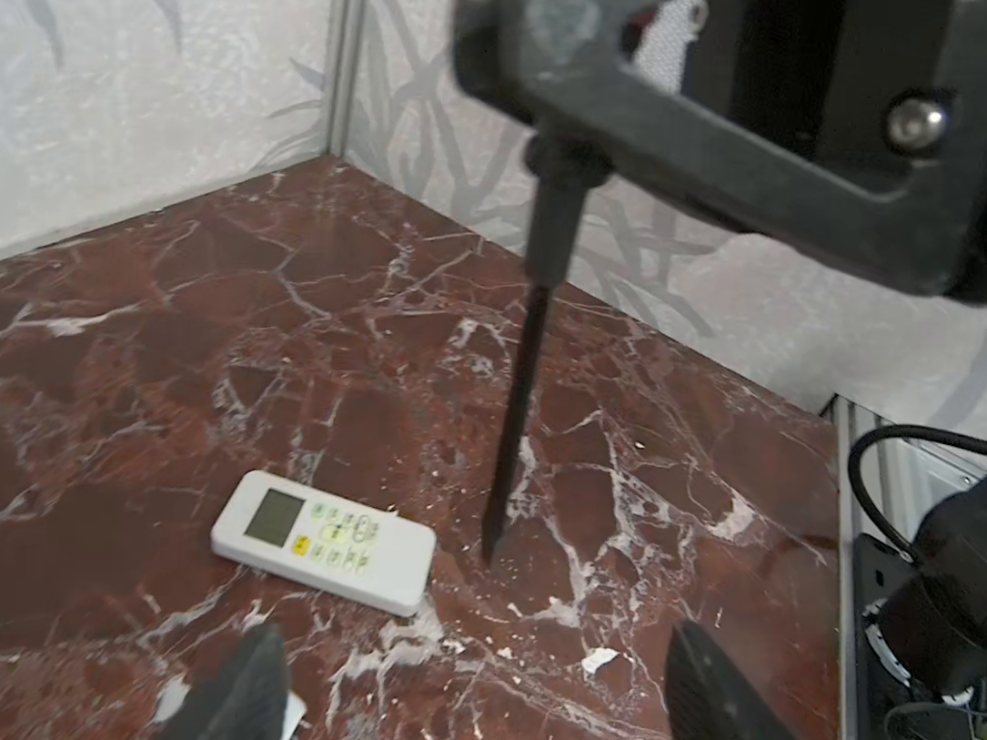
I need the length of the white remote at (296,532).
Options: 13.2 cm | 19.0 cm | 9.2 cm
-> 13.2 cm
